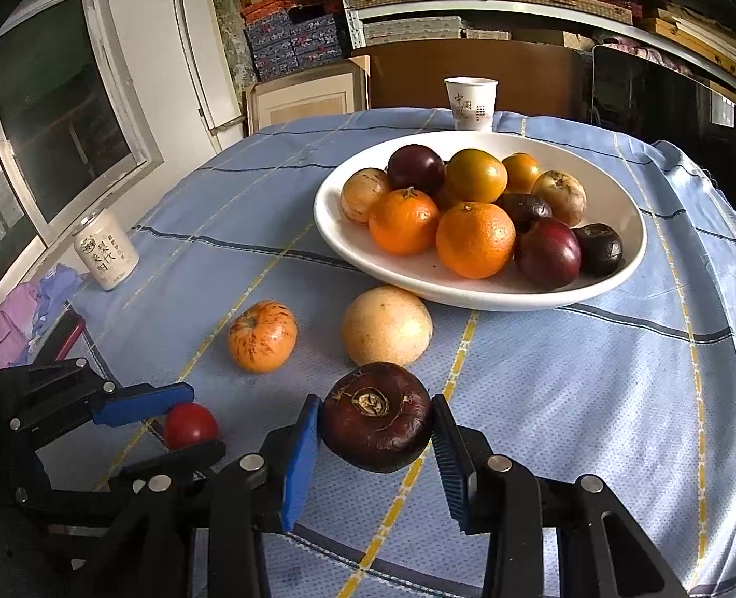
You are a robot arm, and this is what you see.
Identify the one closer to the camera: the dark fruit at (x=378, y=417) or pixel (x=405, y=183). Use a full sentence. Looking at the dark fruit at (x=378, y=417) and pixel (x=405, y=183), the camera sits closer to the dark fruit at (x=378, y=417).
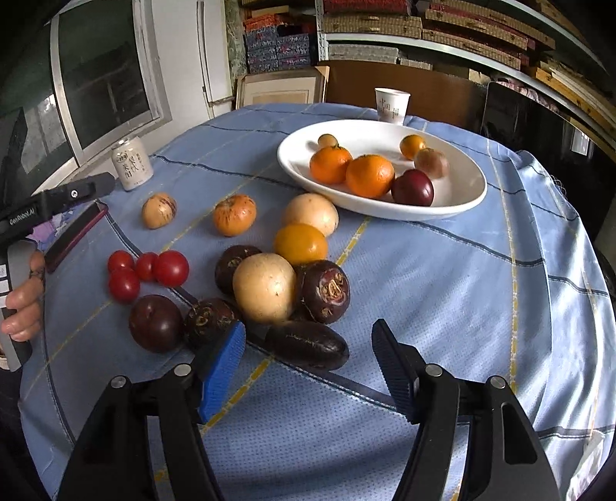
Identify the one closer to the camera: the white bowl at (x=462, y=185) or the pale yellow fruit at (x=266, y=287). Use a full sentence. Looking at the white bowl at (x=462, y=185) and the pale yellow fruit at (x=266, y=287), the camera sits closer to the pale yellow fruit.
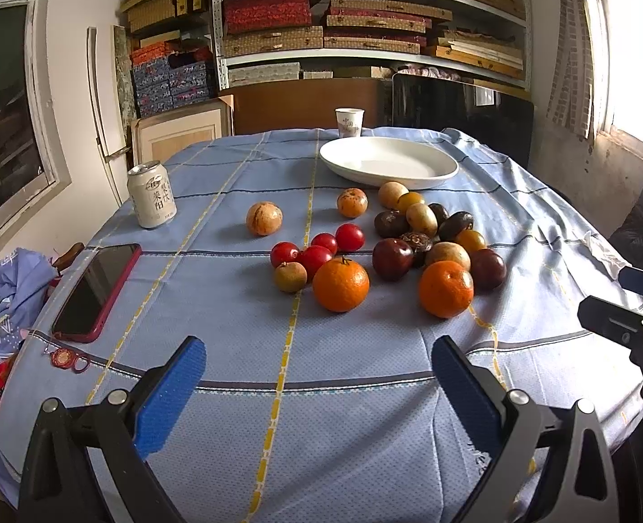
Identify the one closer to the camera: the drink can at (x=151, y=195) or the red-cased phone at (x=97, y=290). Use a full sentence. Looking at the drink can at (x=151, y=195) and the red-cased phone at (x=97, y=290), the camera sits closer to the red-cased phone.
